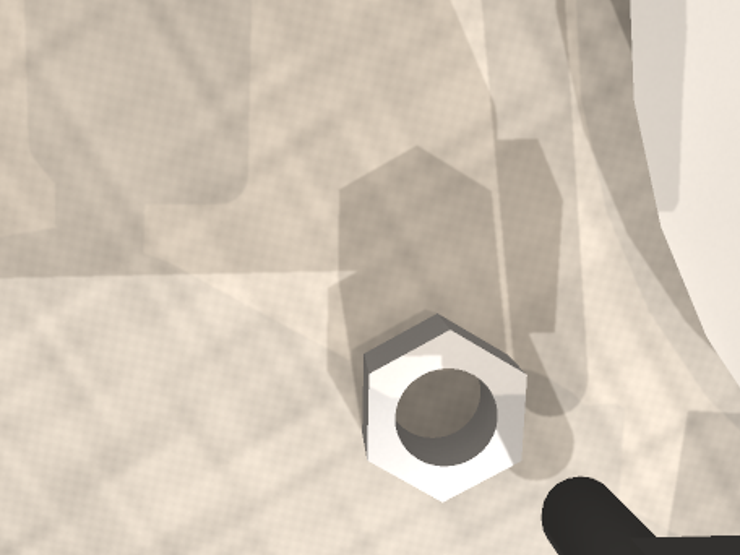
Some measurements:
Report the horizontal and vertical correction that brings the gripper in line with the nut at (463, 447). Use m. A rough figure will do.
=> 0.04 metres right and 0.01 metres up
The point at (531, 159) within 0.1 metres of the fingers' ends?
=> yes
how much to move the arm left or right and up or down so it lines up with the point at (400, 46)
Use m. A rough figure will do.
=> 0.02 metres right and 0.08 metres up
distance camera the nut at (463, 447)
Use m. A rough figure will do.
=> 0.14 metres
